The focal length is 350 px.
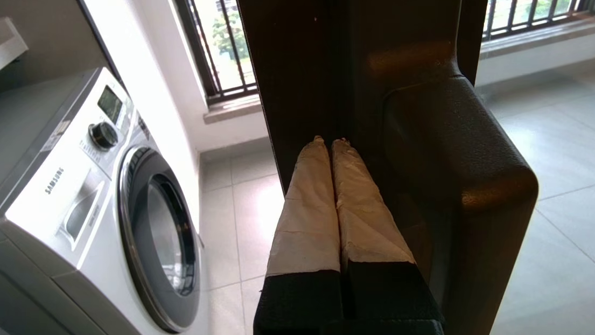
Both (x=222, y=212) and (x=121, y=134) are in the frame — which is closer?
(x=121, y=134)

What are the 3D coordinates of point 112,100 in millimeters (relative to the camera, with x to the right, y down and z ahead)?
(-474, -170, 897)

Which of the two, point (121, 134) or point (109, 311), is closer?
point (109, 311)

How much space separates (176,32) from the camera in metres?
1.70

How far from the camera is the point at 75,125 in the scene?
27.75 inches

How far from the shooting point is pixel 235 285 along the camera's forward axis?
1.27m

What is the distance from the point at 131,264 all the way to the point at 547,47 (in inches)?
91.44

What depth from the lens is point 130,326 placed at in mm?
652

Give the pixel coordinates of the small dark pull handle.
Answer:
(453, 187)

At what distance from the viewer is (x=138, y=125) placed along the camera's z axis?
39.62 inches

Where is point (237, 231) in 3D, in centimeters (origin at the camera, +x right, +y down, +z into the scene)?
(-25.1, 26.8, 146.2)

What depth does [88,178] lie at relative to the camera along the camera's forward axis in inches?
26.40

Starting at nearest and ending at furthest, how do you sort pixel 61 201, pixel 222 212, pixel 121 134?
pixel 61 201 < pixel 121 134 < pixel 222 212

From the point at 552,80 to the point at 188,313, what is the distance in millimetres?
2180

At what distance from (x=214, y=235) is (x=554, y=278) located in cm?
124.3

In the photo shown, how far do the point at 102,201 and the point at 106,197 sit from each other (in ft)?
0.07

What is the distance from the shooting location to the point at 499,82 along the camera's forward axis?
6.550 ft

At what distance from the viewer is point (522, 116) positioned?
176.8 centimetres
